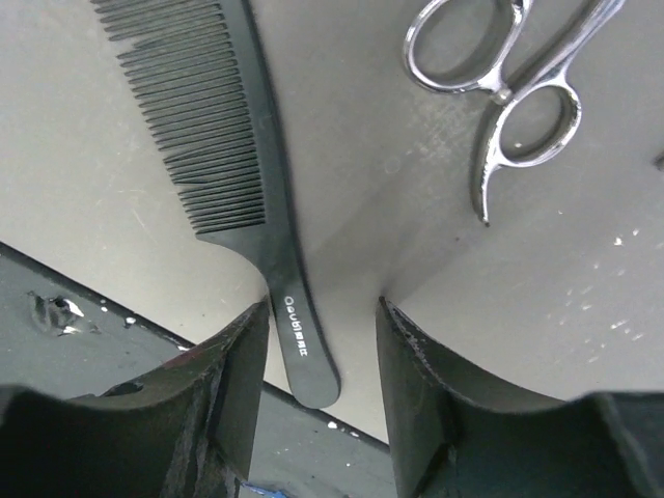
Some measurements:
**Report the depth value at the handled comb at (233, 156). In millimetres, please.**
118 millimetres

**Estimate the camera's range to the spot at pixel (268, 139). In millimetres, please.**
115 millimetres

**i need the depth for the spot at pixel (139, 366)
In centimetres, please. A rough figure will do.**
16 centimetres

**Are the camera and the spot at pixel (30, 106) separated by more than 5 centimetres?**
Yes

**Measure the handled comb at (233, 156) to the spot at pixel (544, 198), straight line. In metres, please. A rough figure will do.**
0.10 metres

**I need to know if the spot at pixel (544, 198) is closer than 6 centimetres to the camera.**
No

